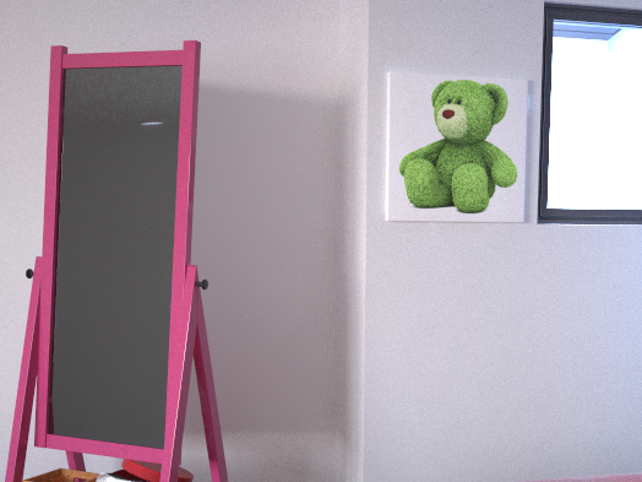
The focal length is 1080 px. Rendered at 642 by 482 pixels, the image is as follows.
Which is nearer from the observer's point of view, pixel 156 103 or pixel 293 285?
pixel 156 103

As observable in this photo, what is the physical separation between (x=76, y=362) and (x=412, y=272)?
40.0 inches

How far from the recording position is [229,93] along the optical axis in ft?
11.7

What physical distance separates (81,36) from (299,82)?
68 cm

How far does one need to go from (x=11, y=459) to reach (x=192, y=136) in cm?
105

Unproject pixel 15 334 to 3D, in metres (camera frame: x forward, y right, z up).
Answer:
(3.45, -0.94, -0.29)

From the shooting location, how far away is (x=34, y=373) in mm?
3183

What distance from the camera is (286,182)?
11.8ft

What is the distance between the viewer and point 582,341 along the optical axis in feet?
11.4

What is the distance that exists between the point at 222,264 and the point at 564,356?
1150 mm

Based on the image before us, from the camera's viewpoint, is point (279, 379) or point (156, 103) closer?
point (156, 103)

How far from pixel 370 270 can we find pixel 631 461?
113 centimetres

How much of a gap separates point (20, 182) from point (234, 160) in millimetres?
651

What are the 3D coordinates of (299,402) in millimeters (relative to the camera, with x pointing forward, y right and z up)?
(3652, -72, -545)

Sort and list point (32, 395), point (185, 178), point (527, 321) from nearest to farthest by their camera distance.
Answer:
1. point (185, 178)
2. point (32, 395)
3. point (527, 321)

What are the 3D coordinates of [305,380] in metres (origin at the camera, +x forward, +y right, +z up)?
(3.65, -0.05, -0.47)

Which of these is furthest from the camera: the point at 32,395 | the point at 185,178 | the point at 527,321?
the point at 527,321

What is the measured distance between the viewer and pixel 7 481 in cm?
312

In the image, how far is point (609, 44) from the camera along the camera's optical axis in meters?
3.50

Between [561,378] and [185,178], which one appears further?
[561,378]

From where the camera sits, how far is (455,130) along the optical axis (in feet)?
10.9

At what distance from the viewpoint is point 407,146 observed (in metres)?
3.29

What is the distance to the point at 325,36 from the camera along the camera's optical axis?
3610 mm
